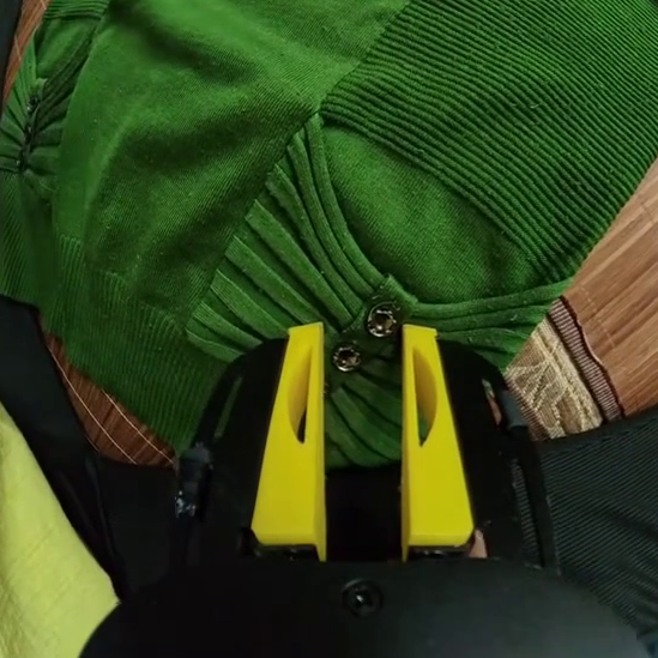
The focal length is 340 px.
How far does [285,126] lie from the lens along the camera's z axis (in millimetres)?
160

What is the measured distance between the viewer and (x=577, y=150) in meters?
0.131

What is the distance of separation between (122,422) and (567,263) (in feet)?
1.221

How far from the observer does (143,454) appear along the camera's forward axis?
0.293 metres

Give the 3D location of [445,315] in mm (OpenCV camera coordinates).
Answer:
(59, -7, 164)

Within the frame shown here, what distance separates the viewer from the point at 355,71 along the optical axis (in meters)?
0.148

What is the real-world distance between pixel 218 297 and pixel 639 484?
27.4 cm

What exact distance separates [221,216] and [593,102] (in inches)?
8.65

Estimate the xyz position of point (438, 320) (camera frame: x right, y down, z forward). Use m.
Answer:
(0.056, -0.005, 0.165)

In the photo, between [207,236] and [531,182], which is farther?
[207,236]

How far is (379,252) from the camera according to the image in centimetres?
16.7

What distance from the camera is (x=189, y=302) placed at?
195 millimetres

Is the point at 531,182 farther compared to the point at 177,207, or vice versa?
the point at 177,207

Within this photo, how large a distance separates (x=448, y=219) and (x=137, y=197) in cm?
18.7

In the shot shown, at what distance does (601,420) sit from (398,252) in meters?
0.178

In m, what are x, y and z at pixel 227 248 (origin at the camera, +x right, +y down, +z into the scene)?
(-0.058, -0.045, 0.184)

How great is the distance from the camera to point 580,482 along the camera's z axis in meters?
0.146

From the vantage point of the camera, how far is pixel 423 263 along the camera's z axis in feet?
0.535

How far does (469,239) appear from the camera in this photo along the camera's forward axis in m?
0.157

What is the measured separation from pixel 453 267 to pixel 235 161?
0.432 feet
